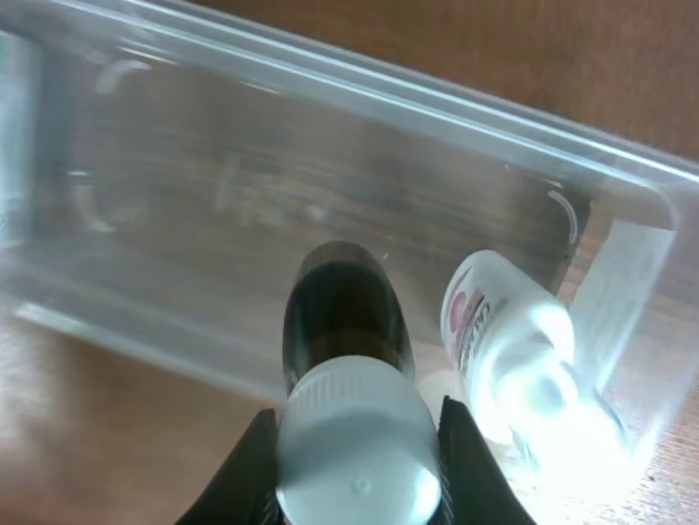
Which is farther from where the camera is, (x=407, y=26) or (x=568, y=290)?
(x=568, y=290)

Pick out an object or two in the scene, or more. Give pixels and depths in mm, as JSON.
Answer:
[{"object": "white bottle", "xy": [507, 343], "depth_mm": 183}, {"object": "white cap", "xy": [358, 449], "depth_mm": 74}, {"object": "container", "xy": [159, 88], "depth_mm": 267}]

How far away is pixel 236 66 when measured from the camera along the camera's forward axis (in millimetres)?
263

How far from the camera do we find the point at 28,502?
32.4 cm

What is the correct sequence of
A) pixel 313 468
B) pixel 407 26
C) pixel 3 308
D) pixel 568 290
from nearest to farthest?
1. pixel 313 468
2. pixel 407 26
3. pixel 568 290
4. pixel 3 308

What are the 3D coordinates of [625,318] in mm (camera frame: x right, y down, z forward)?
(158, 32, 276)

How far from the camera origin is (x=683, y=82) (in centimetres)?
25.2

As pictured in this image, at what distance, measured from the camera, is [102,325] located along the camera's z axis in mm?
295

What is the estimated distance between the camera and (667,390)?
0.282m

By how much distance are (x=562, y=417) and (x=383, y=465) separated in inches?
4.56

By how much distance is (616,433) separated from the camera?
17.1cm

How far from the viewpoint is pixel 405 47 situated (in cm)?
25.6

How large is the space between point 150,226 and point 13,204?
0.084 meters

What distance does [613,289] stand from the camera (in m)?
0.274

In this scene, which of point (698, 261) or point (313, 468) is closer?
point (313, 468)

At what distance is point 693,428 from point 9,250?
0.433 meters

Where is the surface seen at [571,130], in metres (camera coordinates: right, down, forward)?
(0.120, -0.071, 0.259)

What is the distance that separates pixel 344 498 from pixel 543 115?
24.4cm
